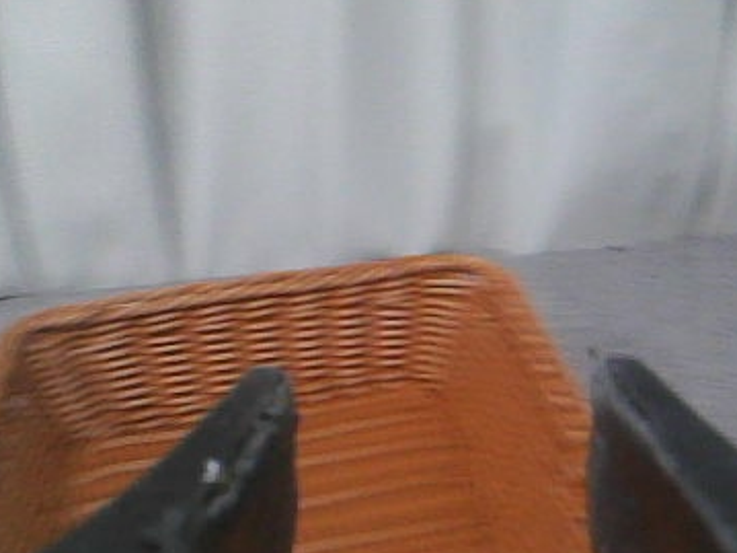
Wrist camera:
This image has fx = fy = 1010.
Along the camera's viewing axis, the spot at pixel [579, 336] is 0.575 meters out.
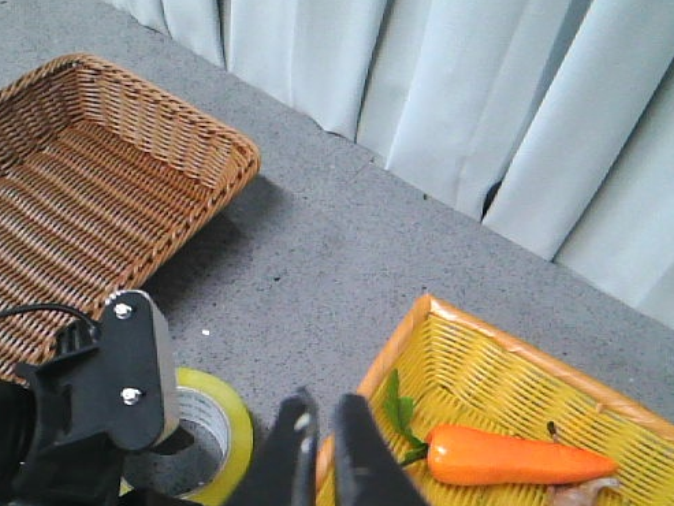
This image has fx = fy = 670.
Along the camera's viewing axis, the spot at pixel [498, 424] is 0.526 meters out.
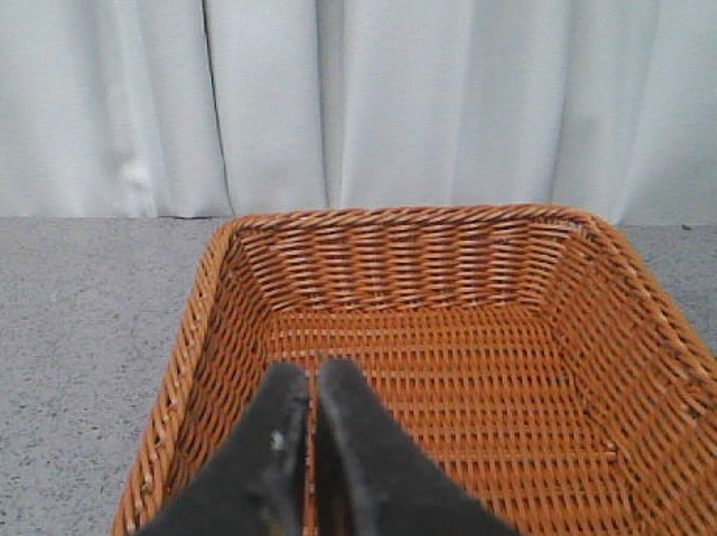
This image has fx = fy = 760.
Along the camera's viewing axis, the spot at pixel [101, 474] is 0.379 meters out.
